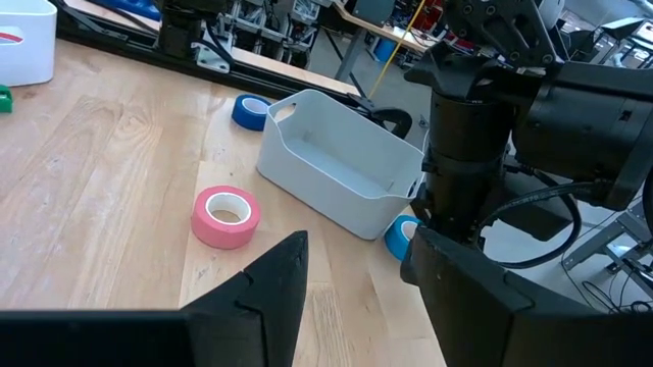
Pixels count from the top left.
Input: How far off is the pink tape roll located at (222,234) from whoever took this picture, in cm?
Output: roughly 29.8 cm
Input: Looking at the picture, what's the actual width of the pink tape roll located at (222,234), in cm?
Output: roughly 5.8 cm
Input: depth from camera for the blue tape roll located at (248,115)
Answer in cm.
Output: roughly 46.6 cm
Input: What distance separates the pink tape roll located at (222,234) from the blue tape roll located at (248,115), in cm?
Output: roughly 22.3 cm
